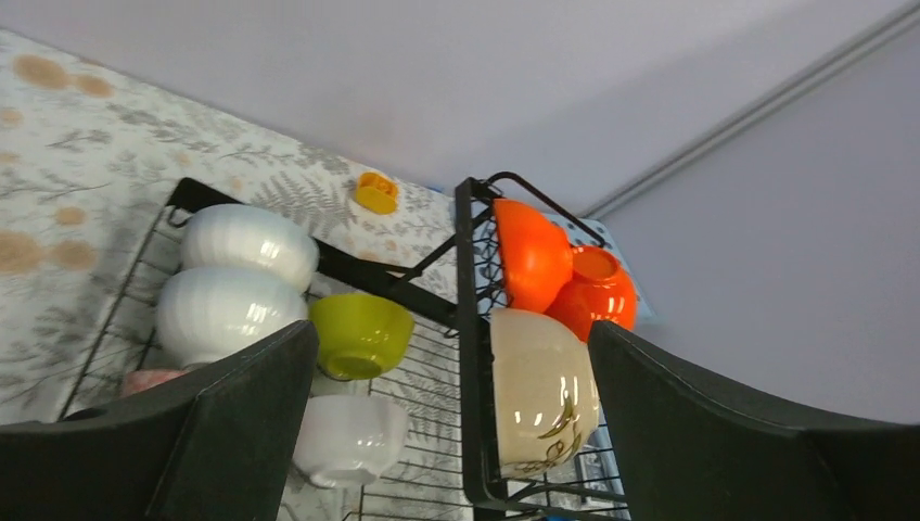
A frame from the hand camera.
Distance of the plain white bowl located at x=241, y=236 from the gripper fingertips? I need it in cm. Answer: 29.4
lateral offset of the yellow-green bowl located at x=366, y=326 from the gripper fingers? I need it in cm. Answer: left: 8.9
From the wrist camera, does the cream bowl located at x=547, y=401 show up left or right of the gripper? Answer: right
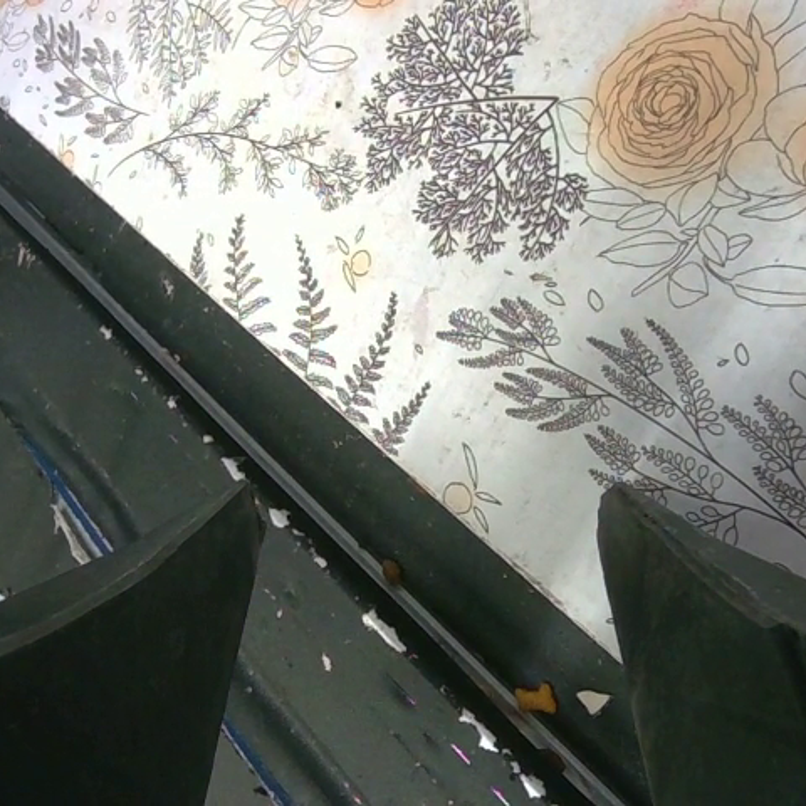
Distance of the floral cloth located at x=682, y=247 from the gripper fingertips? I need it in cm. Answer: 7.7
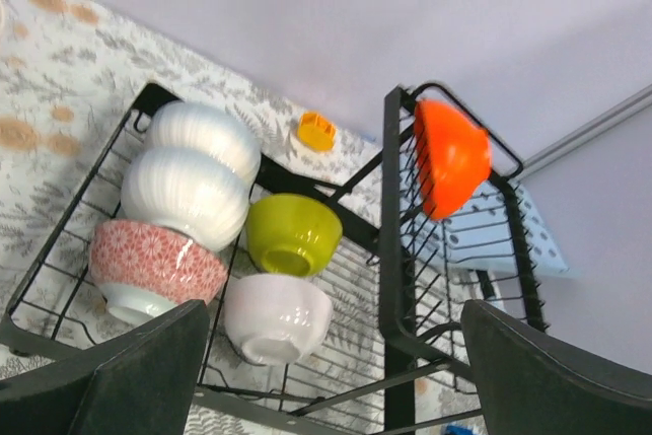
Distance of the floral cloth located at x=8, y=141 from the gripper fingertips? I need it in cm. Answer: 42.1
